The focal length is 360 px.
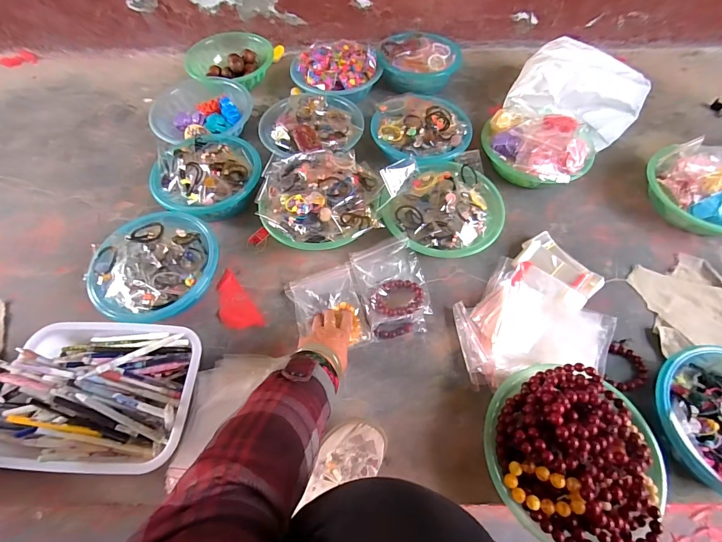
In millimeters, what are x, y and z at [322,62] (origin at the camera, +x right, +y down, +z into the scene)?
(-100, -537, 936)

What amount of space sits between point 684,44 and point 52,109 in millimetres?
1920

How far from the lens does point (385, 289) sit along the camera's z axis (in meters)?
0.665

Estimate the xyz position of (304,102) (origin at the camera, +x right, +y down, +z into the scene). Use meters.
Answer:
(-0.136, -0.403, 0.872)

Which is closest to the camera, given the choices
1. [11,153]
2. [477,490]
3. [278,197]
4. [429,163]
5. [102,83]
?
[477,490]

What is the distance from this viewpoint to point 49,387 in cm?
51.8

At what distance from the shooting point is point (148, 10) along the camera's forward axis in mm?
1043

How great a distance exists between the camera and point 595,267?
2.422ft

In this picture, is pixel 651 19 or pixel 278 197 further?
pixel 651 19

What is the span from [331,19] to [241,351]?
3.211 feet

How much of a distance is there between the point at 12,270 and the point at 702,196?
1.378m

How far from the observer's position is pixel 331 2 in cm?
102.4

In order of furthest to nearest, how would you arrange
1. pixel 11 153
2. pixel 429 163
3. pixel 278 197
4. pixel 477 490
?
pixel 11 153 → pixel 429 163 → pixel 278 197 → pixel 477 490

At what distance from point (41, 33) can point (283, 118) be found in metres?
0.918

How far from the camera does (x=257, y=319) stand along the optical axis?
68.0cm

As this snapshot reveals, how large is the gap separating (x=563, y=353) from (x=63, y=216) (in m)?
1.057

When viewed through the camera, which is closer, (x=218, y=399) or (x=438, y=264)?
(x=218, y=399)

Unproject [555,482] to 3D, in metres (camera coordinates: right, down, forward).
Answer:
(0.247, 0.268, 0.460)

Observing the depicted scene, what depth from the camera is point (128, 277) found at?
0.647 m

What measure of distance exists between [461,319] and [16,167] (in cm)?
109.6

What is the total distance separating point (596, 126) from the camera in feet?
2.990

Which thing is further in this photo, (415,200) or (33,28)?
(33,28)

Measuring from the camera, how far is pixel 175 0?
1.023 metres
